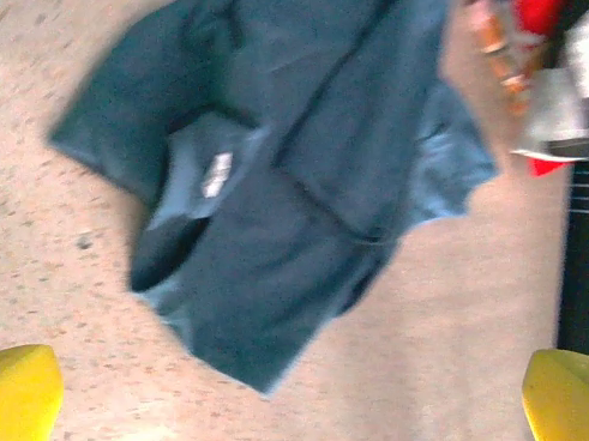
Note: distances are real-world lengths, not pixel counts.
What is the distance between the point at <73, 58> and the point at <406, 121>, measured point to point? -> 21.8 cm
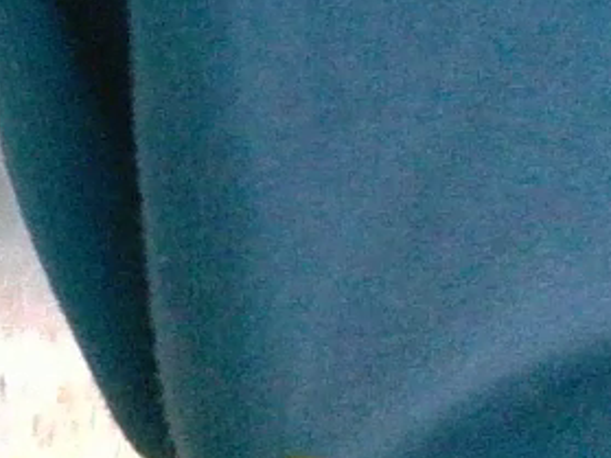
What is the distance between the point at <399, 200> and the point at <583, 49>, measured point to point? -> 4.2 cm
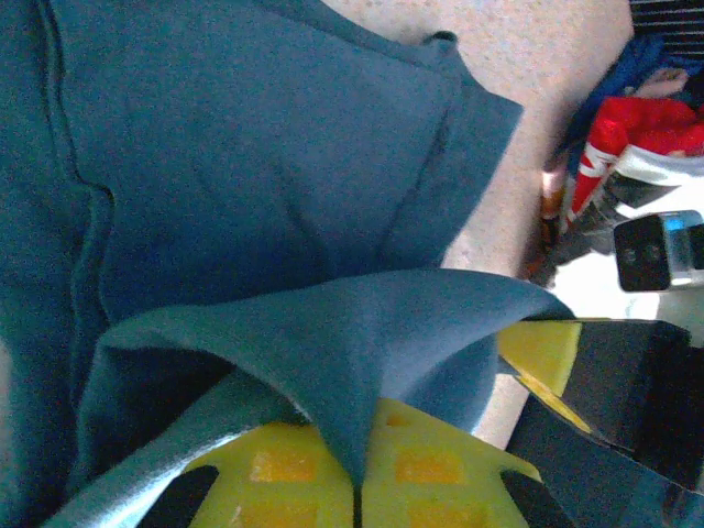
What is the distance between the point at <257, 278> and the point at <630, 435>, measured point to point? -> 18.7 cm
